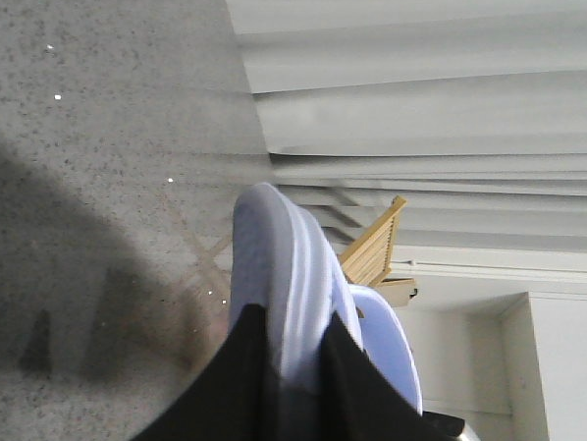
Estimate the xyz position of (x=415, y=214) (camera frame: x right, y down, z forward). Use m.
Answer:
(0.298, -0.015, 1.184)

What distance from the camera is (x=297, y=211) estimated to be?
122mm

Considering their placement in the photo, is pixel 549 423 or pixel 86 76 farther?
pixel 549 423

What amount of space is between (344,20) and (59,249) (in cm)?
50.2

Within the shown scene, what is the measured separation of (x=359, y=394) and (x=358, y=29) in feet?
2.165

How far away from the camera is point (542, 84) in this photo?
0.733 metres

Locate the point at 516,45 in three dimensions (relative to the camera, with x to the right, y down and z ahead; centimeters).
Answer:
(30.5, -23.9, 66.2)

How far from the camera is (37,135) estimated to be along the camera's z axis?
26.2cm

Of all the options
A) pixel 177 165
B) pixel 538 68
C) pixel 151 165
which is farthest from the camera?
pixel 538 68

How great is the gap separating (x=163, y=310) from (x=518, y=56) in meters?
0.584

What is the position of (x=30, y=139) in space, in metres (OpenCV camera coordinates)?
(-0.139, -0.043, 0.257)

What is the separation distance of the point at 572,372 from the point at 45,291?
1592 mm

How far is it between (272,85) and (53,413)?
597 mm

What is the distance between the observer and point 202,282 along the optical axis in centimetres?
56.5

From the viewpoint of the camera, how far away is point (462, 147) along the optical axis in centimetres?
89.2

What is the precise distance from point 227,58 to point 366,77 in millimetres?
228

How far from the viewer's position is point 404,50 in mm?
696

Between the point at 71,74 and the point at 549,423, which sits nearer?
the point at 71,74

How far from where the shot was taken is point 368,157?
3.219 feet

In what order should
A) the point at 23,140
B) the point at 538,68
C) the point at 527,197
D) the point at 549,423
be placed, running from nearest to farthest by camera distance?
1. the point at 23,140
2. the point at 538,68
3. the point at 527,197
4. the point at 549,423

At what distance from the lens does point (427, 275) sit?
1.514 m

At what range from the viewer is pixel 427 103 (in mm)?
798

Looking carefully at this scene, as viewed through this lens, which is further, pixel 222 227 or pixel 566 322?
pixel 566 322
